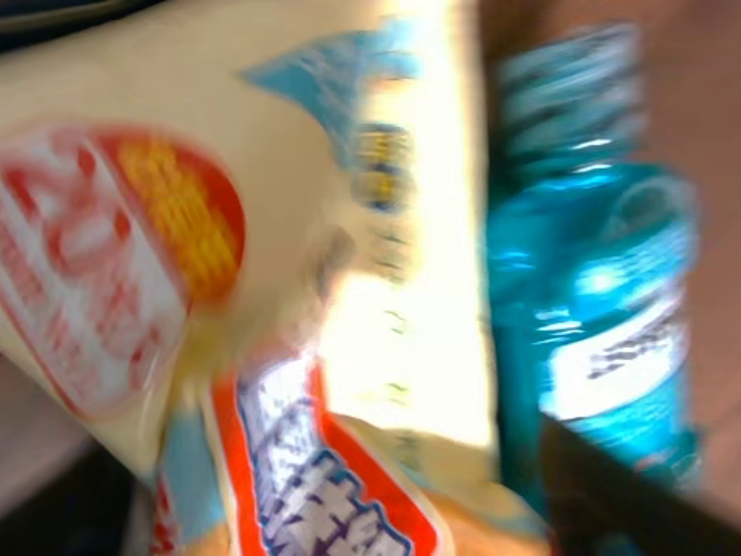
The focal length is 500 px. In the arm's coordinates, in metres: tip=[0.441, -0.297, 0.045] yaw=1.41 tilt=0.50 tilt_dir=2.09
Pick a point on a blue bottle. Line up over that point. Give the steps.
Blue bottle: pixel (592, 216)
Spot straight below the gripper: (248, 377)
Offset right in the image ≈ 0.096 m
Offset up in the image ≈ 0.046 m
Image right, in the arm's axes = (cos(yaw), sin(yaw)) = (cos(1.41), sin(1.41)) = (0.160, 0.987)
Image up, in the arm's axes = (-sin(yaw), cos(yaw)) = (-0.987, 0.160)
Move = offset right × image right + offset up × image up = 0.096 × (0.160, 0.987) + 0.046 × (-0.987, 0.160) = (-0.030, 0.102) m
Goal = tip + move = (0.441, -0.297) + (-0.030, 0.102) = (0.411, -0.195) m
Distance to move = √((-0.030)² + 0.102²) = 0.106 m
Already lined up (within 0.02 m)? 0.106 ≥ 0.02, so no
